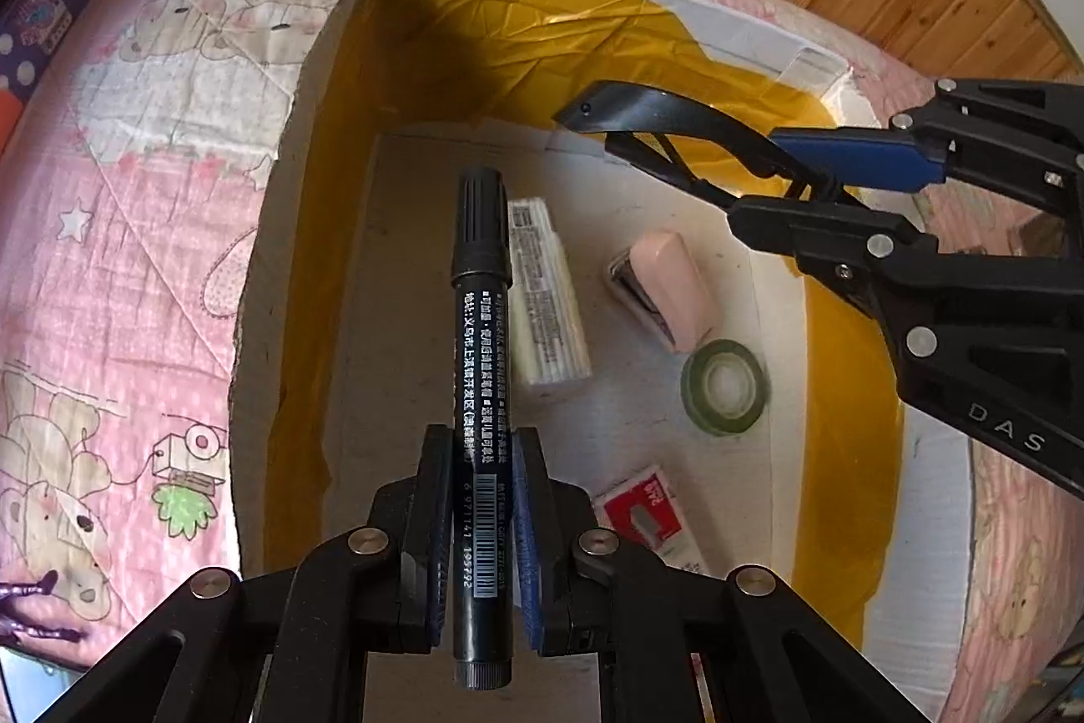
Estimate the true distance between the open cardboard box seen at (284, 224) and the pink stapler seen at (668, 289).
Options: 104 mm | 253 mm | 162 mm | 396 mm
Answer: 162 mm
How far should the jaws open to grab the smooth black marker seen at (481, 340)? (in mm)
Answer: 13 mm
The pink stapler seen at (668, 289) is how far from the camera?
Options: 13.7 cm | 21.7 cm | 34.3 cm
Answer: 21.7 cm
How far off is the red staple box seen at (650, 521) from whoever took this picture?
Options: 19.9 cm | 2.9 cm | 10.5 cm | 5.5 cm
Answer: 19.9 cm
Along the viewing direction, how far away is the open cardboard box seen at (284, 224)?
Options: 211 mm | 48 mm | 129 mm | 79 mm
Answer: 129 mm
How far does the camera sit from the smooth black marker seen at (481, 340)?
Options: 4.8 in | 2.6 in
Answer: 4.8 in
